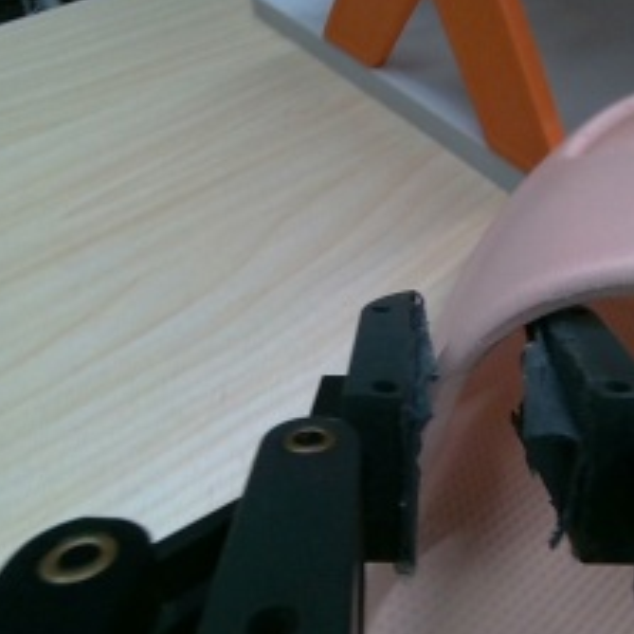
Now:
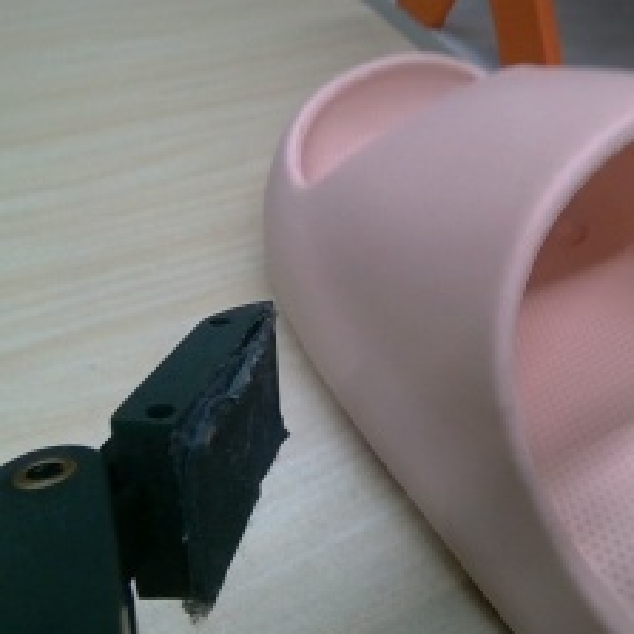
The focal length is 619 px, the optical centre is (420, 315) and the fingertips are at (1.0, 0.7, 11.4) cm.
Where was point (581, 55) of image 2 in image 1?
[562, 72]
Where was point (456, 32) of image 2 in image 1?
[403, 67]
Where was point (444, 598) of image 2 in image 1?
out of view
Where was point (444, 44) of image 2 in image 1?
[392, 84]
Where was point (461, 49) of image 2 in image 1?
[414, 89]
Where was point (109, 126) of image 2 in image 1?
[11, 283]
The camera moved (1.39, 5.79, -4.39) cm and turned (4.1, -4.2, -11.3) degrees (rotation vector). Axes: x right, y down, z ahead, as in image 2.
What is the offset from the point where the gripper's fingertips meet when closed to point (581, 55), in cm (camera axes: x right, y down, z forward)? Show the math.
In image 1: (562, 72)
Lens distortion: small
With the camera's turn undone = (562, 72) rotated by (-4.1, 4.2, 11.3) degrees = (647, 153)
Parallax in y = 153 - 55 = 98 px
Pixels from centre = 153 - 315 = -162 px
Depth = (focal length * move down - pixels from centre * move ahead) / parallax = (619 * 5.79 - (-162) * (-4.39)) / 98 = (3584.01 - 711.18) / 98 = 2872.83 / 98 = 29.3 cm
Right of the camera = (x - centre x) * depth / focal length = (581 - 420) * 29.3 / 619 = 7.6 cm
Down from the camera = (y - centre y) * depth / focal length = (55 - 315) * 29.3 / 619 = -12.3 cm
Offset = (right, down, depth) - fingertips = (7.6, -12.3, 29.3) - (1.0, 0.7, 11.4) = (6.6, -13.0, 17.9) cm
Would the fingertips close on that exact spot? no
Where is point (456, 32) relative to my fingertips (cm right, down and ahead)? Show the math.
In image 1: (403, 67)
Lens distortion: small
With the camera's turn undone = (403, 67) rotated by (-4.1, 4.2, 11.3) degrees = (492, 122)
Parallax in y = 122 - 32 = 90 px
Pixels from centre = 122 - 315 = -193 px
Depth = (focal length * move down - pixels from centre * move ahead) / parallax = (619 * 5.79 - (-193) * (-4.39)) / 90 = (3584.01 - 847.27) / 90 = 2736.74 / 90 = 30.4 cm
Right of the camera: about 1.7 cm
Down from the camera: about -14.0 cm
Offset = (right, down, depth) - fingertips = (1.7, -14.0, 30.4) - (1.0, 0.7, 11.4) = (0.7, -14.7, 19.0) cm
Would the fingertips close on that exact spot? no
